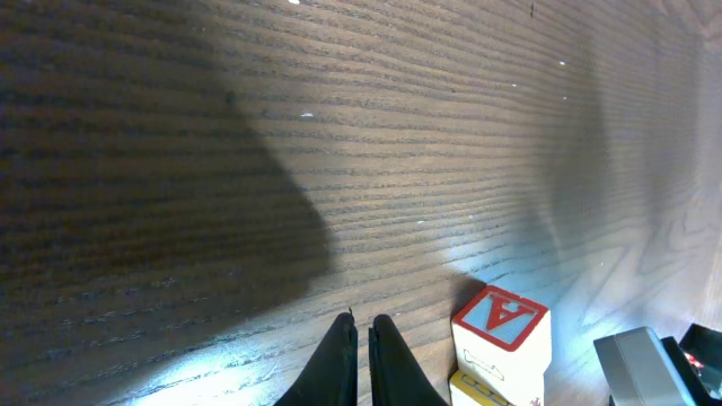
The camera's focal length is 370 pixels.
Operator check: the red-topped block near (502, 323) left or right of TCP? Pretty sure it's right.
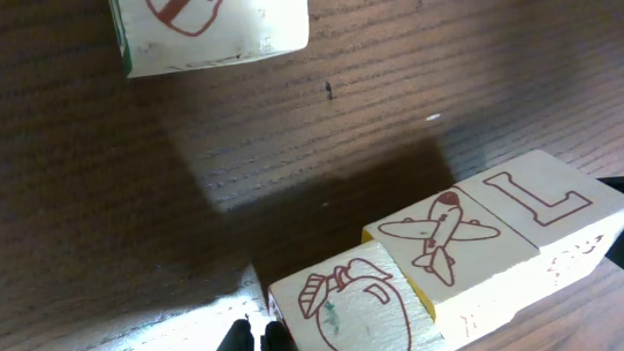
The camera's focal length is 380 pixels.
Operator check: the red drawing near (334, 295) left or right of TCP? Pretty sure it's right.
